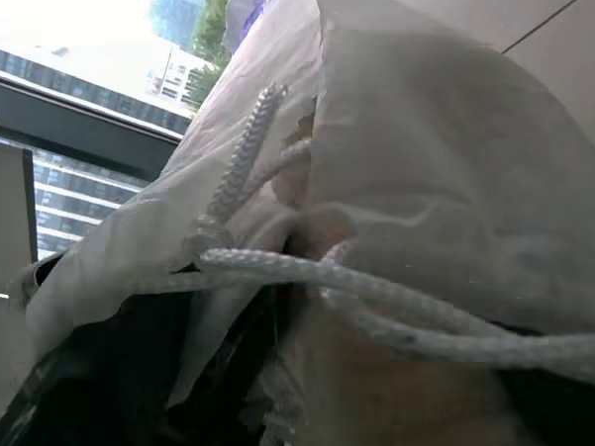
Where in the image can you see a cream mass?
(394, 397)

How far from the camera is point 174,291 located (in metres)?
0.065

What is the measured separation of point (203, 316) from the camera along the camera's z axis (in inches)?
2.82

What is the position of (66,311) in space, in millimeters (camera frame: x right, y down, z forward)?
(-40, 15, 66)

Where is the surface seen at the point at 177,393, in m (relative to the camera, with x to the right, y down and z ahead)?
(-0.023, 0.033, 0.075)

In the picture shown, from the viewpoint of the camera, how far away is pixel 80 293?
65mm

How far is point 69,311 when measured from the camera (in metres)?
0.065

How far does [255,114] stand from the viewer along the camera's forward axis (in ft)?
0.273

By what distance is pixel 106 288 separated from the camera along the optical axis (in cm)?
6.4

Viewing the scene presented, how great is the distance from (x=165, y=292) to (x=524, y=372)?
0.183 feet

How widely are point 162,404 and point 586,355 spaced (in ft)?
0.227

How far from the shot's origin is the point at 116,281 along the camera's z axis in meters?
0.065

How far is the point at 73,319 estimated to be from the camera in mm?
64
